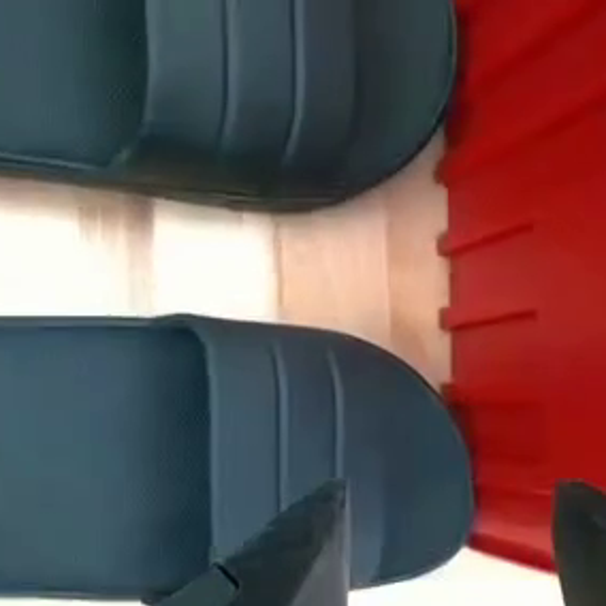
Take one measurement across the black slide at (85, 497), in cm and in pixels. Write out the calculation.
Actual span ≈ 8.8 cm
Endpoints: (85, 319), (85, 596)
Span in pixels = 596 - 319 = 277 px
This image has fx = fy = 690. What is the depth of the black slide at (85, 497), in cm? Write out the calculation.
Distance from the camera = focal length * actual span / span in pixels = 690 * 8.8 / 277 = 21.9 cm
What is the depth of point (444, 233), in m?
0.301
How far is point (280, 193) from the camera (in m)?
0.241
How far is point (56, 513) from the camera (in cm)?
21.4
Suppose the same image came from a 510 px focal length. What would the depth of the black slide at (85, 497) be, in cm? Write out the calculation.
Distance from the camera = focal length * actual span / span in pixels = 510 * 8.8 / 277 = 16.2 cm
